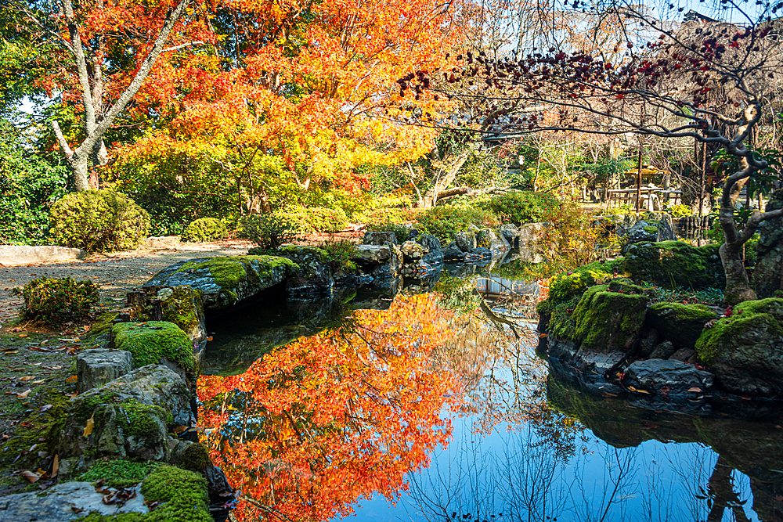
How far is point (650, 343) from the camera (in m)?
5.30
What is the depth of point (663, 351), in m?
5.16
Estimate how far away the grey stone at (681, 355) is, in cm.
500.8
